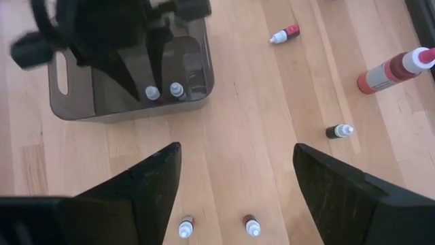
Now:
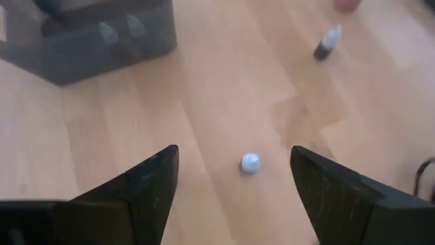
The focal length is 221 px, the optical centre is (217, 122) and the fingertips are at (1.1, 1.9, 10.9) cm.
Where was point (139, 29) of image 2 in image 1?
[179, 91]
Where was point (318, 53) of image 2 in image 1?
[329, 134]
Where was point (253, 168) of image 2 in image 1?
[255, 233]
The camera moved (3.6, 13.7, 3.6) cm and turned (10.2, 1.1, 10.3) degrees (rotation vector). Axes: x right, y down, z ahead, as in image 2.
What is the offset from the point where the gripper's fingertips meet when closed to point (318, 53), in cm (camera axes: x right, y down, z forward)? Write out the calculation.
Same point in image 1: (329, 134)
Lens distortion: small
Corrected for the turn = (329, 134) rotated by (-10.2, -1.1, -10.3) degrees = (330, 153)
Parallax in y = 153 - 53 = 100 px
Pixels from centre = 153 - 122 = 31 px
Depth = (focal length * move down - pixels from centre * move ahead) / parallax = (221 * 13.7 - 31 * 3.6) / 100 = (3027.7 - 111.6) / 100 = 2916.1 / 100 = 29.2 cm
Right of the camera: about 13.5 cm
Down from the camera: about -9.2 cm
From the fingertips = (right, down, depth) - fingertips = (13.5, -9.2, 29.2) - (1.1, 1.9, 10.9) = (12.4, -11.1, 18.3) cm
Between the fingers? no
